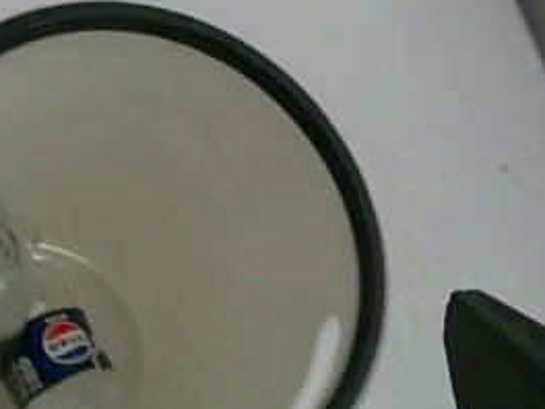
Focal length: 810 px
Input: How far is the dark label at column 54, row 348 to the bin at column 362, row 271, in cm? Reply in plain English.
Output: Straight-line distance, the dark label at column 54, row 348 to the bin at column 362, row 271: 19.0 centimetres.
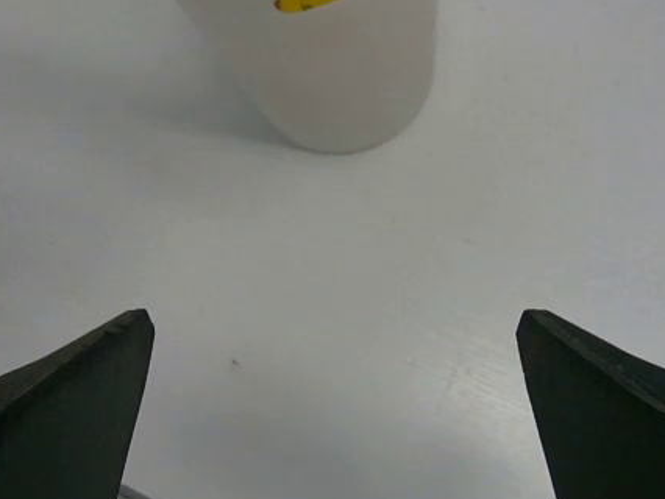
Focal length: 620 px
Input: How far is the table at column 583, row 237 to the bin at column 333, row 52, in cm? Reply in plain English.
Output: Straight-line distance, the table at column 583, row 237 to the bin at column 333, row 52: 23.9 centimetres.
